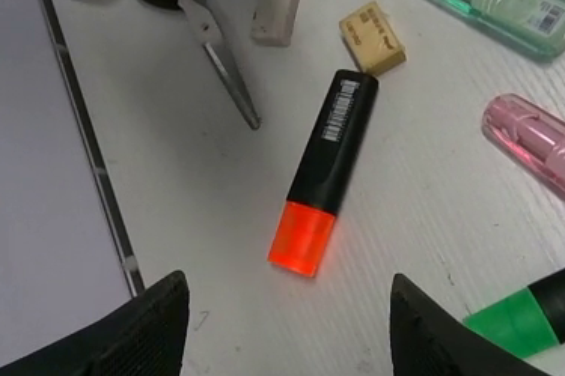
How long is it, the orange highlighter seen at [314, 202], in mm?
Answer: Around 105 millimetres, longest side.
Camera distance of the green pastel highlighter seen at [528, 17], in mm?
Answer: About 268 millimetres.
teleop here, will the orange highlighter seen at [314, 202] fit between the pads at 10 millimetres open? Reply YES or NO.
Answer: NO.
Estimate the camera's range to the orange highlighter seen at [314, 202]. (in mm)
Answer: Around 290 millimetres.
